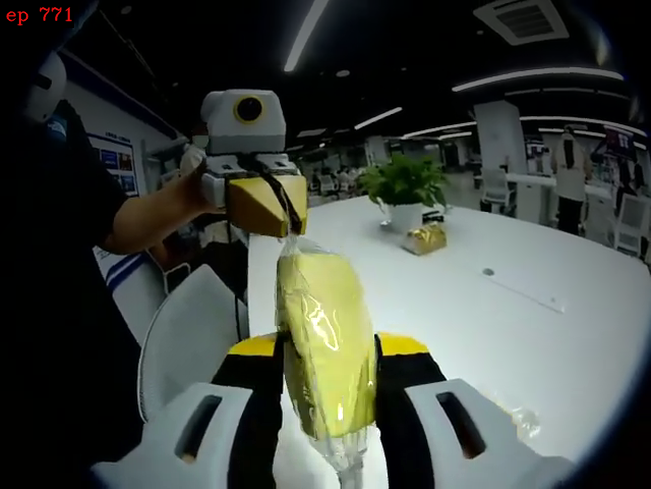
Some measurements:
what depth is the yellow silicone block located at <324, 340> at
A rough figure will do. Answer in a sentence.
The yellow silicone block located at <324, 340> appears at a camera distance of 8cm.
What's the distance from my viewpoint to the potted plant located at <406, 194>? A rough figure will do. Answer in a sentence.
The distance from the camera to the potted plant located at <406, 194> is 76cm.
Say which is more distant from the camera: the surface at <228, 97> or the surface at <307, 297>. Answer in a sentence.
Out of the surface at <228, 97> and the surface at <307, 297>, the one further from the camera is the surface at <228, 97>.
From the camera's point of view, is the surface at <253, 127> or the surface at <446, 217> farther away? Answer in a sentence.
Depth comparison of the surface at <446, 217> and the surface at <253, 127>: the farther is the surface at <446, 217>.
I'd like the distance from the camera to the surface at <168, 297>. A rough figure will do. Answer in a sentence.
The image puts the surface at <168, 297> at a depth of 31cm.
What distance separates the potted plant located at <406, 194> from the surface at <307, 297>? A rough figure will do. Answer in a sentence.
The Euclidean distance from the potted plant located at <406, 194> to the surface at <307, 297> measures 76cm.
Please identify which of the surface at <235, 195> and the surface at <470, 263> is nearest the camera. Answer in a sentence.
Measured from the camera, the closer of the surface at <235, 195> and the surface at <470, 263> is the surface at <235, 195>.
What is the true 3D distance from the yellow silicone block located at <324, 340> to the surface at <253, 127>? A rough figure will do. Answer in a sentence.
The segment joining the yellow silicone block located at <324, 340> and the surface at <253, 127> has a length of 18cm.
